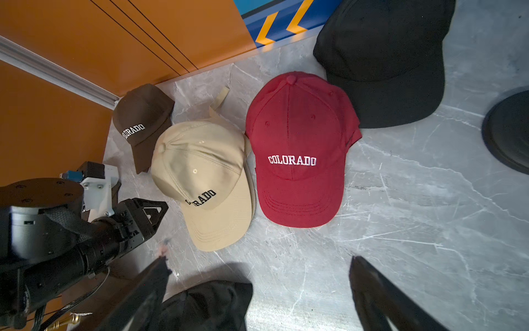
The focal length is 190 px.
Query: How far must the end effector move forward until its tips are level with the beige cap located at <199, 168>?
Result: 24.5 cm.
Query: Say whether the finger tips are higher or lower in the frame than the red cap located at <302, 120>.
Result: Lower.
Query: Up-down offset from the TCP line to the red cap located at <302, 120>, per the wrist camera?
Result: 1.8 cm up.
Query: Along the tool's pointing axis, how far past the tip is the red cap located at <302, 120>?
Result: 20.5 cm.
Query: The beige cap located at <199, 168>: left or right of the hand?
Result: Left.
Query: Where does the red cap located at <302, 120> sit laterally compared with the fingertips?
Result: 6.1 cm to the right.
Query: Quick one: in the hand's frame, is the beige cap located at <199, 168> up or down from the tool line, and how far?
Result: 7.9 cm down.
